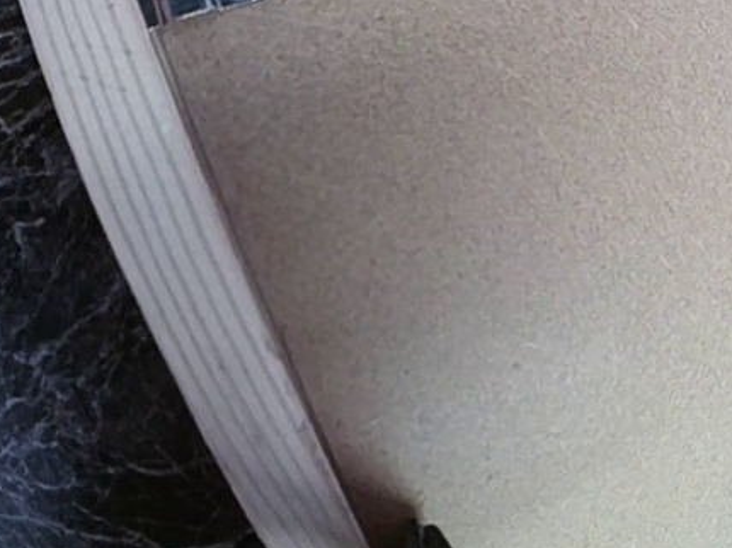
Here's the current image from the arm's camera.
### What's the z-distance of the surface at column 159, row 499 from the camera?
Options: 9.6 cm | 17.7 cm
9.6 cm

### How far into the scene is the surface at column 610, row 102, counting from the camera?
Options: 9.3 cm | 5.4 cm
9.3 cm

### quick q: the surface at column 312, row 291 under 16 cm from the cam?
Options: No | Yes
Yes

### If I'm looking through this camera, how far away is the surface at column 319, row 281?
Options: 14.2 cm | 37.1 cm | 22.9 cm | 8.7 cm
8.7 cm

